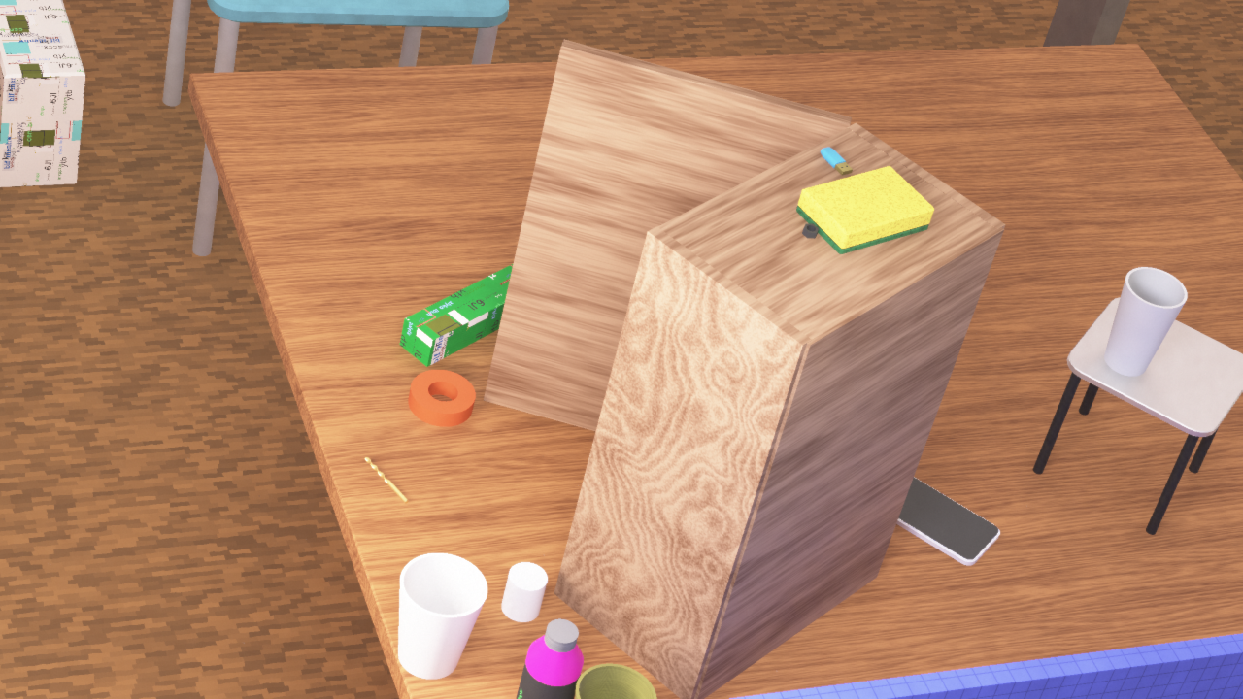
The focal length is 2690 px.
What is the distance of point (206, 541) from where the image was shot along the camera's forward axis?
3633 millimetres

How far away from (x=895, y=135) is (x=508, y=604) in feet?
3.43

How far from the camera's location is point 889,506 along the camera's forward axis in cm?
269.7

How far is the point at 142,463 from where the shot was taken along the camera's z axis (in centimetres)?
372.1

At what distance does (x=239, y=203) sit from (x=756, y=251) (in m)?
0.86

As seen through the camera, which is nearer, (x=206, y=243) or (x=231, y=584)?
(x=231, y=584)

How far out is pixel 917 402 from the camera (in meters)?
2.59

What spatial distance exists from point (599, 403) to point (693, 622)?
37.2 centimetres

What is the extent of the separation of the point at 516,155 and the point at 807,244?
868 millimetres

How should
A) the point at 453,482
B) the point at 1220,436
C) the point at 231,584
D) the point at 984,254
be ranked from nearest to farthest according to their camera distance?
the point at 984,254, the point at 453,482, the point at 1220,436, the point at 231,584

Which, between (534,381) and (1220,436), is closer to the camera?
(534,381)

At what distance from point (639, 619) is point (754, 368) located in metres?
0.36

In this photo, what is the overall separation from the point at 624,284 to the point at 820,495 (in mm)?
346

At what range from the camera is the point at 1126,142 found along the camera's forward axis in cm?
351.3

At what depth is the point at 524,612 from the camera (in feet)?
8.64

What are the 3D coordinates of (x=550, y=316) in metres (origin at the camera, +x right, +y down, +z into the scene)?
(-0.074, -0.035, 2.790)

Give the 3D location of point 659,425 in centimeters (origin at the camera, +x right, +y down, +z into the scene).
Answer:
(3.5, 7.0, 247.7)

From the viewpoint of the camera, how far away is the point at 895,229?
244.2 cm

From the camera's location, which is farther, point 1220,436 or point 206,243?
point 206,243

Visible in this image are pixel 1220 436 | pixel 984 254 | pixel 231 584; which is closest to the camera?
pixel 984 254

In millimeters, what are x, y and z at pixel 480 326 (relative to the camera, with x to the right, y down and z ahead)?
(-154, -25, 2940)

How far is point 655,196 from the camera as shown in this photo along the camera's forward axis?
8.767 feet

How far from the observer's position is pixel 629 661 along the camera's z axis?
2634 mm
